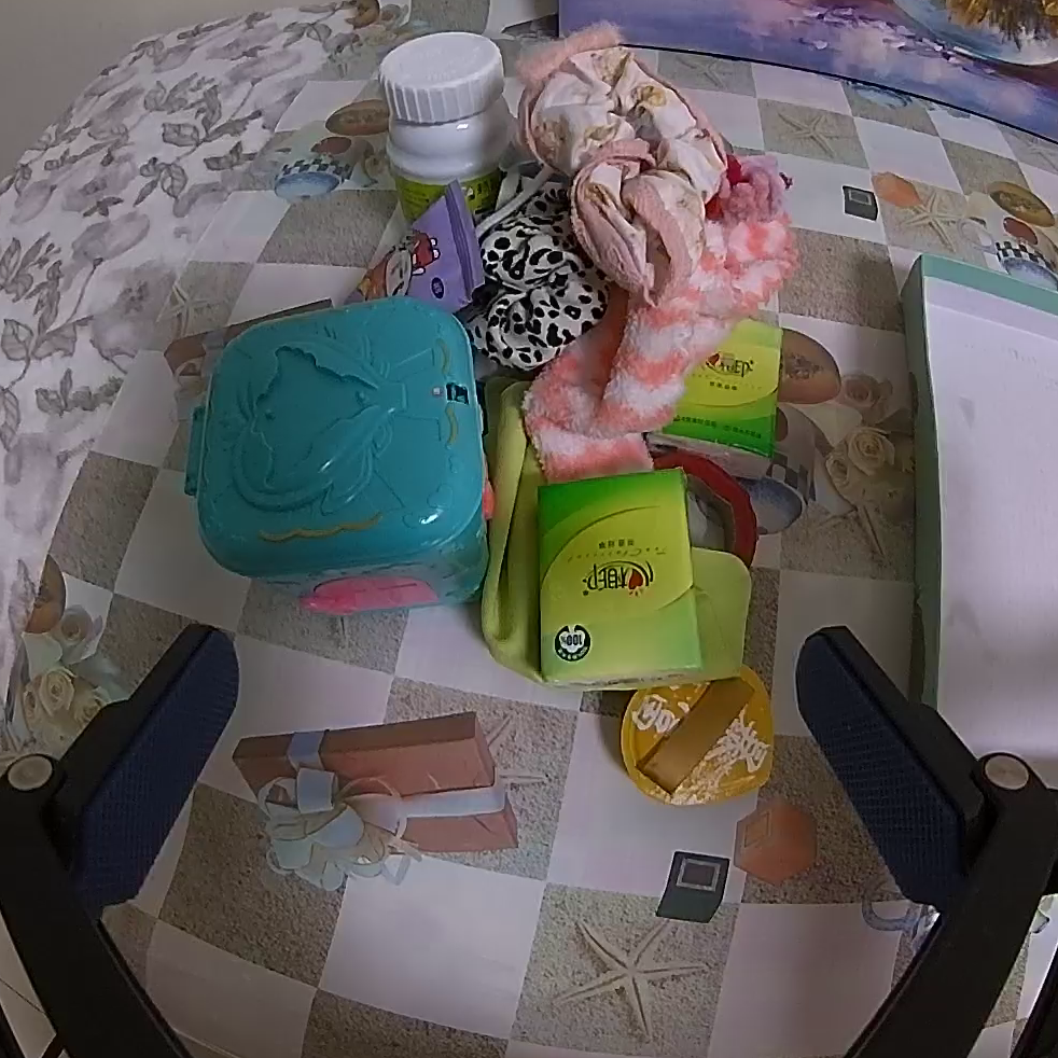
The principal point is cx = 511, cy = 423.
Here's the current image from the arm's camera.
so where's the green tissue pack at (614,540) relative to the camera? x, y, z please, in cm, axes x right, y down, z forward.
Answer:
(3.1, 3.0, 19.7)
